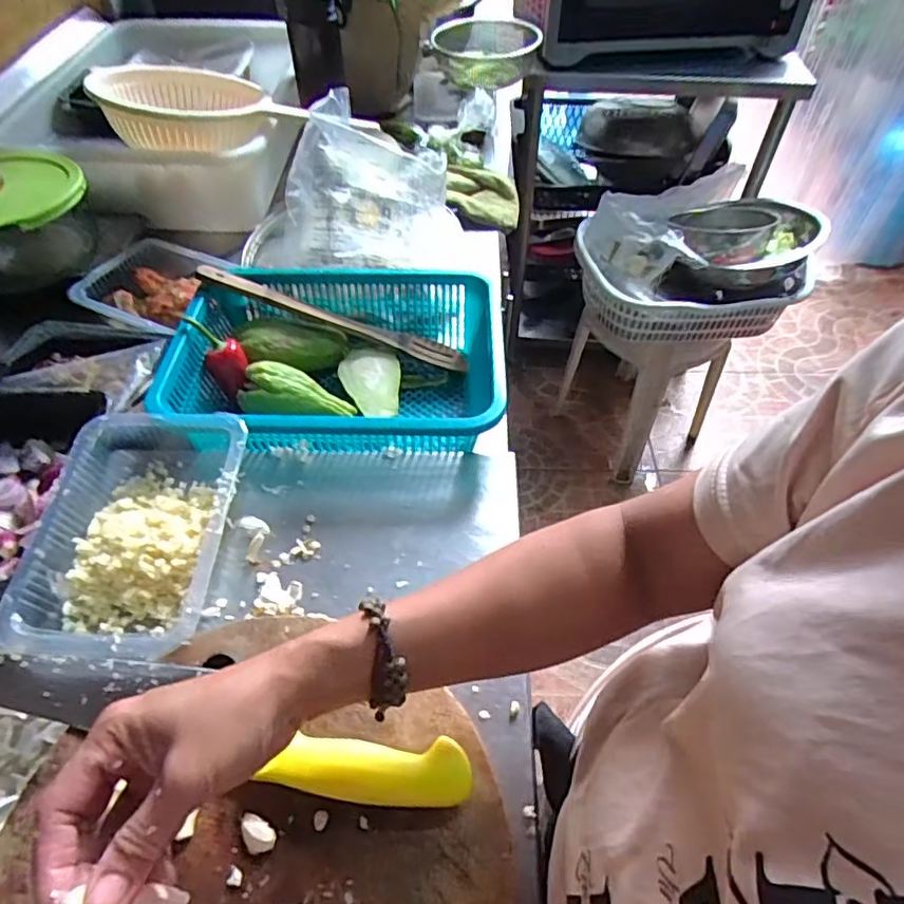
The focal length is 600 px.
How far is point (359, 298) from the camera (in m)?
0.569
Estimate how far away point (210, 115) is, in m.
0.730
